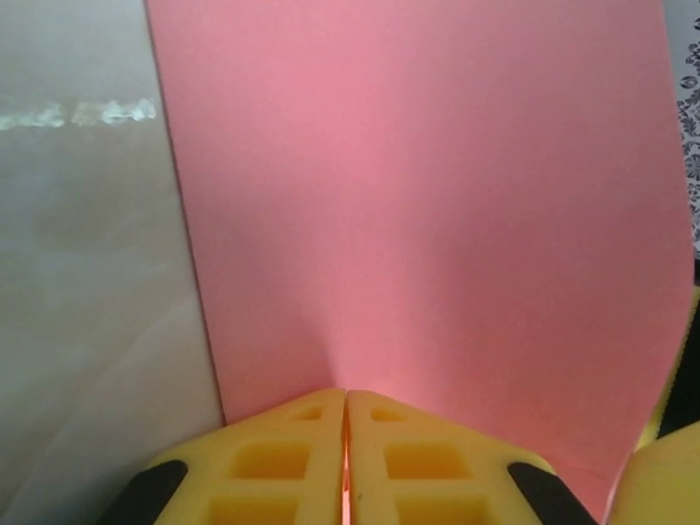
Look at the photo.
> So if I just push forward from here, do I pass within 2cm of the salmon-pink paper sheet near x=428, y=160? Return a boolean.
false
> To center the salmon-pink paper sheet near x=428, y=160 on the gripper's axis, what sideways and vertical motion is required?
It's 0.018m to the right and 0.040m up in the gripper's frame.
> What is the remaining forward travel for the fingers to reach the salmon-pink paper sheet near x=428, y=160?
The salmon-pink paper sheet near x=428, y=160: 0.033m.
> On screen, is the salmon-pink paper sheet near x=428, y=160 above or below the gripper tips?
The salmon-pink paper sheet near x=428, y=160 appears above the gripper tips in the camera image.
